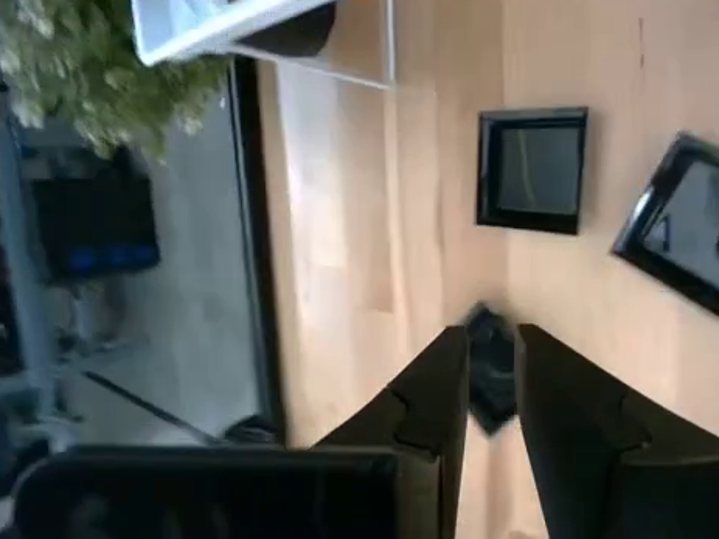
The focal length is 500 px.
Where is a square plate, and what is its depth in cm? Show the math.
Pixel: (533, 170)
Edges: (526, 229), (534, 108)
Size in the image = √((534 - 526)² + (229 - 108)²) = 121 px
True size ≈ 6.6 cm
Depth = focal length · true size / size in the image = 500 · 6.6 / 121 = 27.3 cm
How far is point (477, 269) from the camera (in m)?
0.316
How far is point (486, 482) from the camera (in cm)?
36.2
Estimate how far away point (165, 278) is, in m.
2.394
